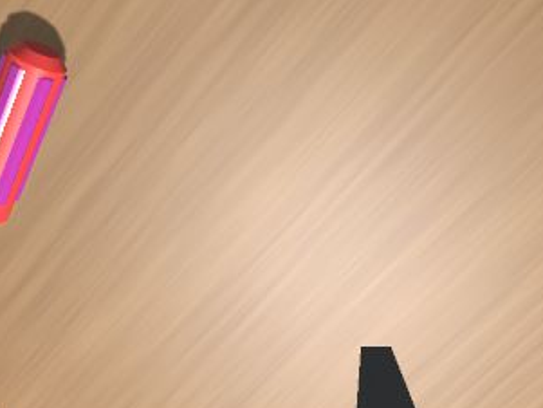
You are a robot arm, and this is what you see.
The spot at (230, 381) appears at a camera distance of 11 inches.
The spot at (128, 26) is at a depth of 9 inches.
Relative to the camera, the spot at (248, 165) sits at a depth of 10 inches.
The direct distance between the spot at (237, 277) and the spot at (495, 89) works out to 4 inches.
The spot at (237, 277) is at a depth of 11 inches.
The spot at (495, 89) has a depth from the camera of 10 inches.
The distance from the camera to the spot at (491, 213) comes out to 10 inches.
